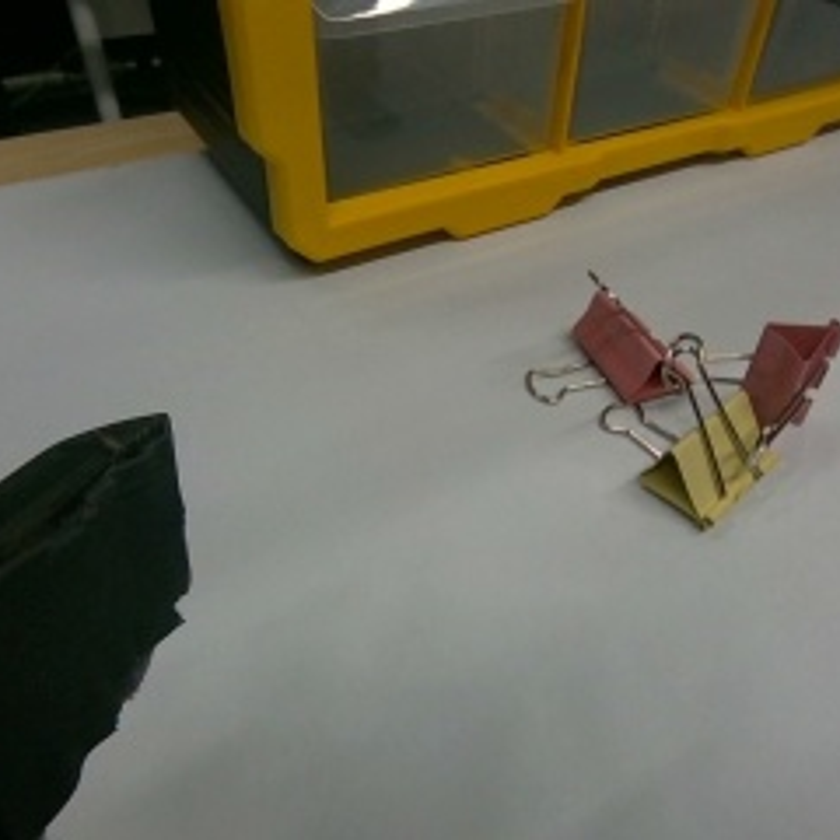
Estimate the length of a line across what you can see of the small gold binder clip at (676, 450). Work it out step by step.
Real span: about 4.4 cm
Opposite edges: (641, 484), (740, 390)
Span in pixels = sqrt((740 - 641)^2 + (484 - 390)^2) = 137 px
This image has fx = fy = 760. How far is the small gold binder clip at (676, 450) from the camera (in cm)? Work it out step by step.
Depth = focal length * real span / span in pixels = 760 * 4.4 / 137 = 24.4 cm
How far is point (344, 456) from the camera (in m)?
0.243
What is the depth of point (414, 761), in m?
0.177
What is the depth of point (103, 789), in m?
0.168
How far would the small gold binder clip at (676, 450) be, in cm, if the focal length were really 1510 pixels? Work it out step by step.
Depth = focal length * real span / span in pixels = 1510 * 4.4 / 137 = 48.5 cm
